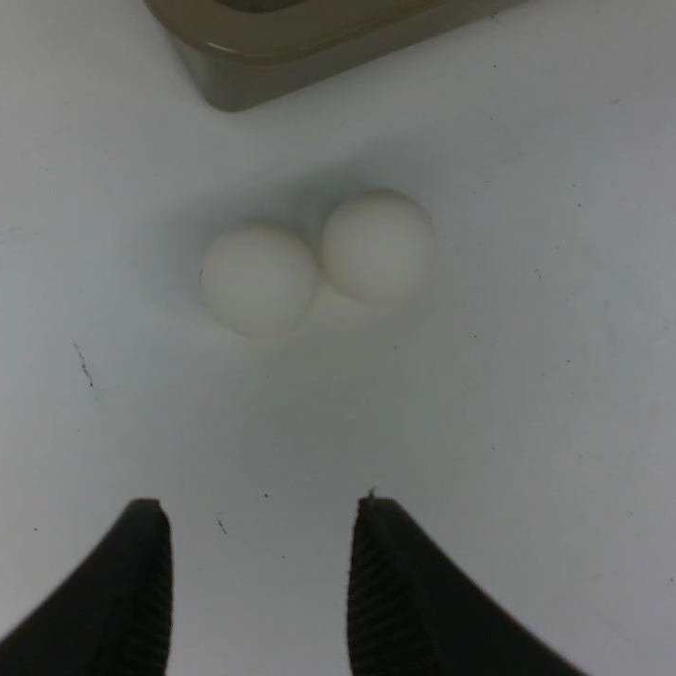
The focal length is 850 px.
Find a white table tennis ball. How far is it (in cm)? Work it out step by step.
Position in the image: (378, 233)
Edges: (321, 245), (435, 245)
Apparent span = 435 - 321 = 114 px
True span ~ 4.0 cm
Distance = focal length * true span / apparent span = 850 * 4.0 / 114 = 29.8 cm
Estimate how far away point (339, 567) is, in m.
0.289
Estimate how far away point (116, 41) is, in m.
0.329
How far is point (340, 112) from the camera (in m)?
0.335
